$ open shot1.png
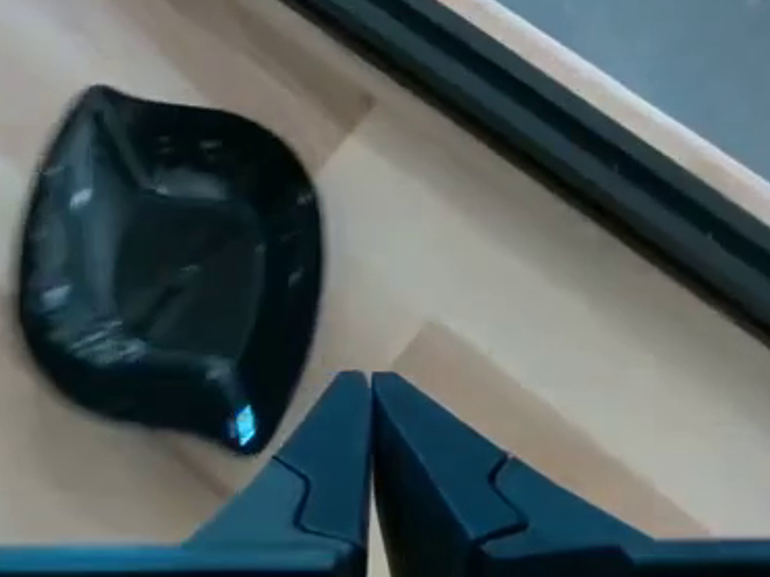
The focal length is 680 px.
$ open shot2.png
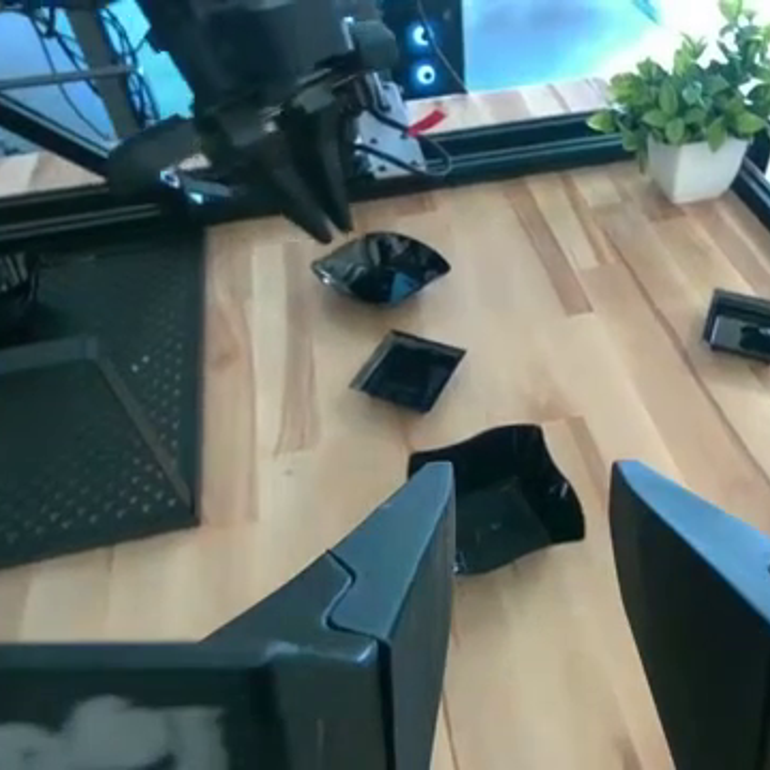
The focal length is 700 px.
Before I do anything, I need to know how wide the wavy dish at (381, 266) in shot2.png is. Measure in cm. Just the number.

8.2

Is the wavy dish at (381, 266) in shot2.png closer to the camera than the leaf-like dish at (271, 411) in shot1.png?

No.

